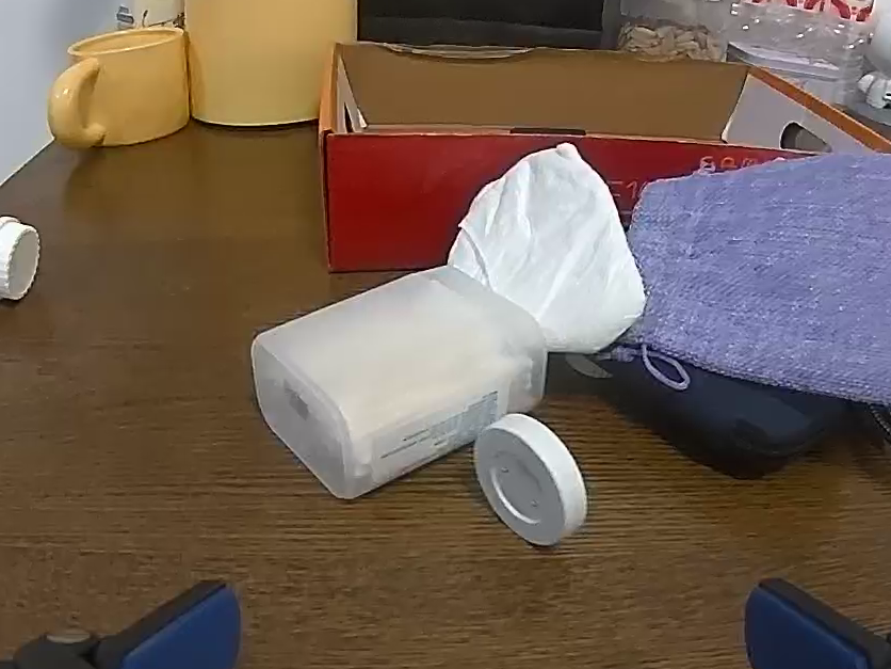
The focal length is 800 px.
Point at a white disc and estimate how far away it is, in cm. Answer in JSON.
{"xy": [530, 479], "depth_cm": 23.0}
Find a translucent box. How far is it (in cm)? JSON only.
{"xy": [398, 389], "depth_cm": 25.2}
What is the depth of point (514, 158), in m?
0.357
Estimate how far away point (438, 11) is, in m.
0.670
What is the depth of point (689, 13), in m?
0.670
